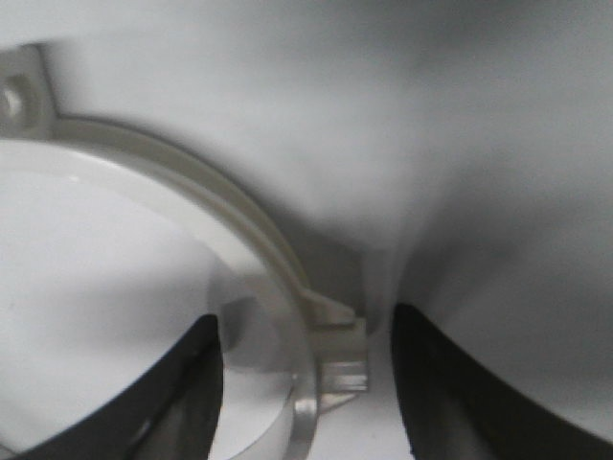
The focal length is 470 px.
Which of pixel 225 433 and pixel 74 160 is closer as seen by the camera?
pixel 74 160

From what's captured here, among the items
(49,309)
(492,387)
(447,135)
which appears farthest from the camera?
(49,309)

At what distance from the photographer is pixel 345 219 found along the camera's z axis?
109mm

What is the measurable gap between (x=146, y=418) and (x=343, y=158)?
63mm

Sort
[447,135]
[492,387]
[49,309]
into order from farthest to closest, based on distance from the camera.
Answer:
1. [49,309]
2. [447,135]
3. [492,387]

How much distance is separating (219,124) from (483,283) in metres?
0.072

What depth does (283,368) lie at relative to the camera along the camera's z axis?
0.127m

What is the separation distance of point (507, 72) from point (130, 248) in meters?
0.092

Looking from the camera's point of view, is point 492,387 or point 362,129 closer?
point 492,387

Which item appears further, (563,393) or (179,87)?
(563,393)

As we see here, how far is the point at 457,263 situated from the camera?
4.42 inches

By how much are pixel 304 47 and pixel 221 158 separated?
0.029 metres

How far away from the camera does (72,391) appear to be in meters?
0.133

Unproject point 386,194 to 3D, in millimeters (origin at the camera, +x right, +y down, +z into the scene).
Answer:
(19, -6, 106)

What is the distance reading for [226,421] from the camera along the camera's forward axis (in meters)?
0.135

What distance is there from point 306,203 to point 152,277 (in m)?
0.043

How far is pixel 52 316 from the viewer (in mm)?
123

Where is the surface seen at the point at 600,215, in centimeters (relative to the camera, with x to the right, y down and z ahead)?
(6.6, -0.1, 10.6)

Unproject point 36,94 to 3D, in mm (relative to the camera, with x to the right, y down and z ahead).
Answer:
(-53, -25, 94)

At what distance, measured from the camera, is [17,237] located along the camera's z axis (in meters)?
0.115

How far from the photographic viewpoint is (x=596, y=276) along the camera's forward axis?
0.367 ft

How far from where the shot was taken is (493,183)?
10.4cm
